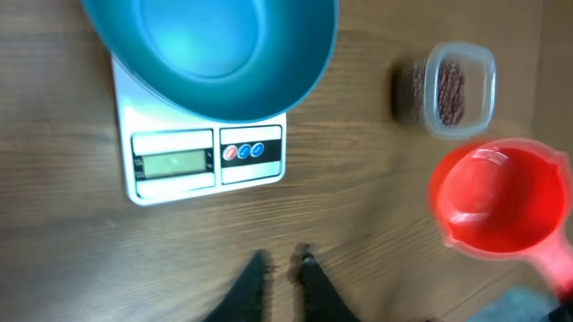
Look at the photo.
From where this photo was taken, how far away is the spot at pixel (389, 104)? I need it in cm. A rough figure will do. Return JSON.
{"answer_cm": 42}
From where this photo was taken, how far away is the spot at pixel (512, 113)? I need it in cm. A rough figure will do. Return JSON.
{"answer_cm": 65}
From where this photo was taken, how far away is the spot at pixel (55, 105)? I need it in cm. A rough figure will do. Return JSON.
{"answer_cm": 22}
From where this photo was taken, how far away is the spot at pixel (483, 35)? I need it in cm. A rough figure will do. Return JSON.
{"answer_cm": 55}
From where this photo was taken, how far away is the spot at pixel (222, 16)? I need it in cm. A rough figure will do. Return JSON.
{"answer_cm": 24}
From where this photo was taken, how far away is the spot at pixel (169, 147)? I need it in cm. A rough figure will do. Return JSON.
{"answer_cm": 25}
